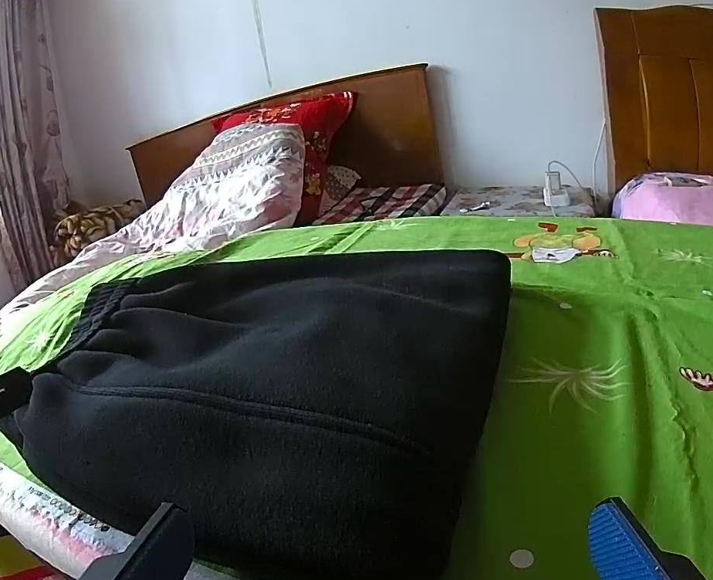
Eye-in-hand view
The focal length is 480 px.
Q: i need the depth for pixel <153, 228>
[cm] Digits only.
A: 161.2
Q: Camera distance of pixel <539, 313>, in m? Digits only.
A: 0.344
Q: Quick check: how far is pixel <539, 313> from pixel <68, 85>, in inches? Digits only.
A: 109.8
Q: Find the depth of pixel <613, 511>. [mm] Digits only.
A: 90
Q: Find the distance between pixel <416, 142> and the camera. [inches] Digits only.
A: 66.8
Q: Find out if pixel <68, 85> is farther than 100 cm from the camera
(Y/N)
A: Y.
